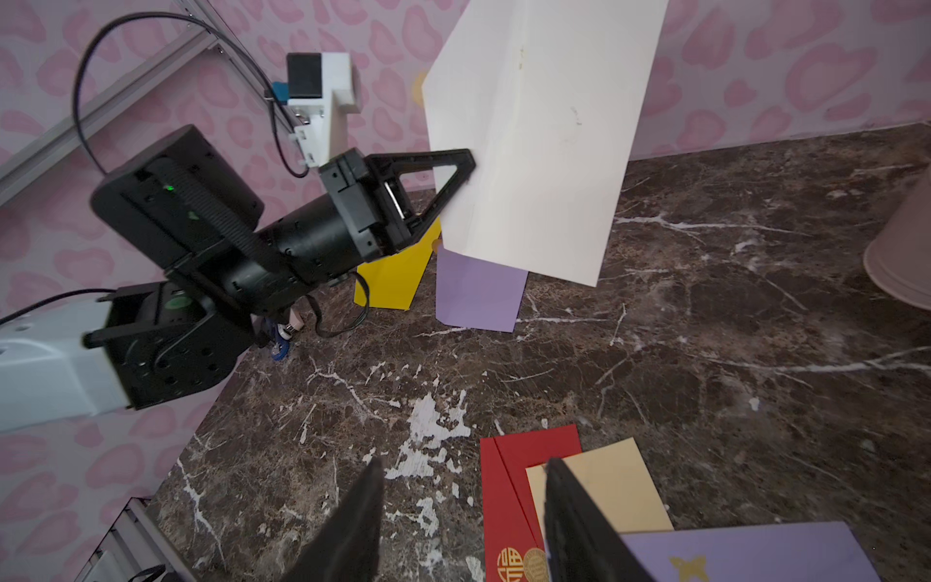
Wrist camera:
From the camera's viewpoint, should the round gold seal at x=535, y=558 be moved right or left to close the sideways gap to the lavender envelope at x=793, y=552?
right
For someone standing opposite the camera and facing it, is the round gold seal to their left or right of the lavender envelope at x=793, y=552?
right
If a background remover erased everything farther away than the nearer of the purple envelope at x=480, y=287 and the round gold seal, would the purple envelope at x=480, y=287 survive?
no
